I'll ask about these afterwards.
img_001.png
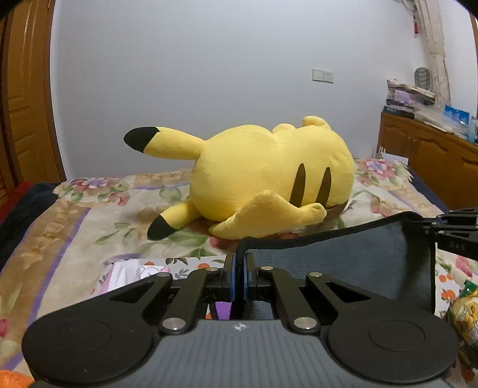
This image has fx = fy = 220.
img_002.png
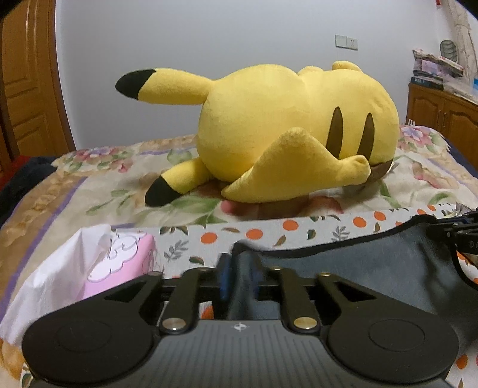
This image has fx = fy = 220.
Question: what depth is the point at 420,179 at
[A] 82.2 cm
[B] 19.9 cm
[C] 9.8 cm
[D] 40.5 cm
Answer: [D]

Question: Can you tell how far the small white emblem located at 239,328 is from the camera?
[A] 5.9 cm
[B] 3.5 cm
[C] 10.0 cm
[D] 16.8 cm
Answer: [A]

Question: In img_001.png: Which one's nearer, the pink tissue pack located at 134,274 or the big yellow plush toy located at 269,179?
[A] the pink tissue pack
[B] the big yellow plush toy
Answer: [A]

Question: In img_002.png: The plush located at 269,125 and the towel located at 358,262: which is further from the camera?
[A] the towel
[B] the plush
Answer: [B]

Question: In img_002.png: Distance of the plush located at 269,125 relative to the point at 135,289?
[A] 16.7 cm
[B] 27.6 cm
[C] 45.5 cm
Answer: [B]

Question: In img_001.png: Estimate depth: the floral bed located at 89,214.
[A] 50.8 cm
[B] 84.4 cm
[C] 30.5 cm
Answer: [A]

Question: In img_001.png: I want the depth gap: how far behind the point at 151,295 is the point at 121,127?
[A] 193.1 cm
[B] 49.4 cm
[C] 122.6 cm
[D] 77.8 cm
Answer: [C]

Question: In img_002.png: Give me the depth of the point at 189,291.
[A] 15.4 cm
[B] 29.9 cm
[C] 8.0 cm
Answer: [C]

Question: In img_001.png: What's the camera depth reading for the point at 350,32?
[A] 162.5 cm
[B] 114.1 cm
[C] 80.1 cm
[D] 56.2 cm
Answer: [B]

